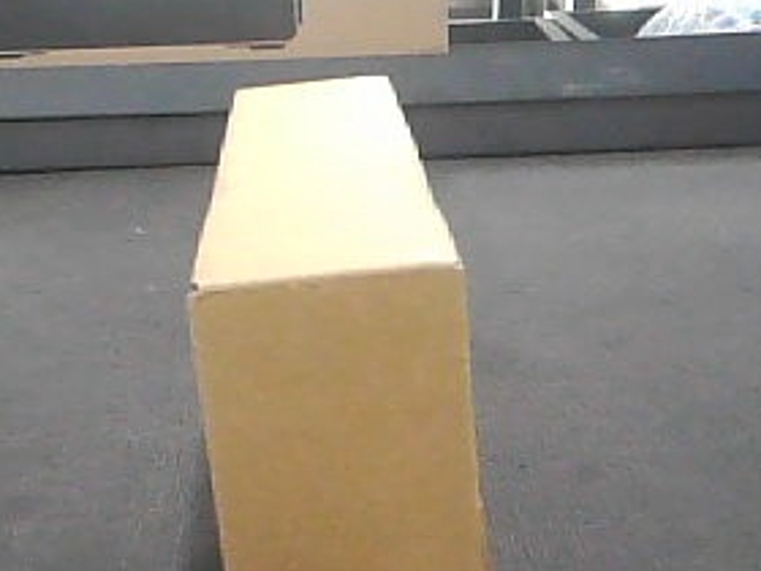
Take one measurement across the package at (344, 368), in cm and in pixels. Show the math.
Actual size ≈ 5.3 cm
Endpoints: (201, 383), (471, 356)
Size in the image = √((471 − 201)² + (383 − 356)²) = 271 px
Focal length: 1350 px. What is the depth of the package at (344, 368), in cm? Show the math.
Depth = focal length × actual size ÷ size in the image = 1350 × 5.3 ÷ 271 = 26.4 cm
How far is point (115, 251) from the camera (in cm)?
80.2
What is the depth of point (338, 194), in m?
0.308
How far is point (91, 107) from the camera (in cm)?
98.6
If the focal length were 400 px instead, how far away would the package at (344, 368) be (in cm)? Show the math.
Depth = focal length × actual size ÷ size in the image = 400 × 5.3 ÷ 271 = 7.8 cm
